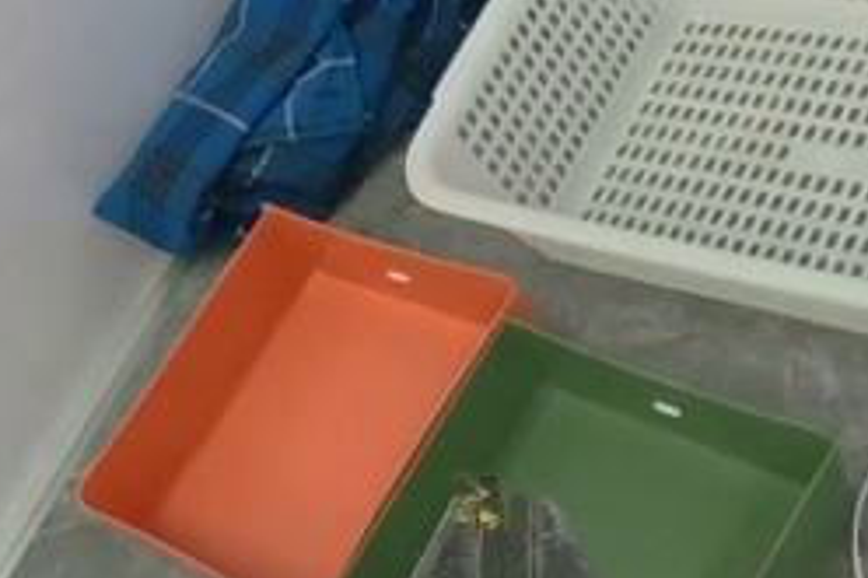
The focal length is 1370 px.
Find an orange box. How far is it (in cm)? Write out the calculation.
Location: (257, 464)
Endpoints: (190, 563), (391, 247)
Apparent size = √((391 - 190)² + (563 - 247)²) = 375 px
True size ≈ 20.6 cm
Distance from the camera = focal length · true size / apparent size = 1370 · 20.6 / 375 = 75.3 cm
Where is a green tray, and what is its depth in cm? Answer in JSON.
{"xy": [708, 509], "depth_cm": 65.2}
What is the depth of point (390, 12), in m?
0.85
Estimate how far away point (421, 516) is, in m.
0.67
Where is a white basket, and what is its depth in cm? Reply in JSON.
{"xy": [848, 78], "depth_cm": 75.2}
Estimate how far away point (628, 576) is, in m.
0.65
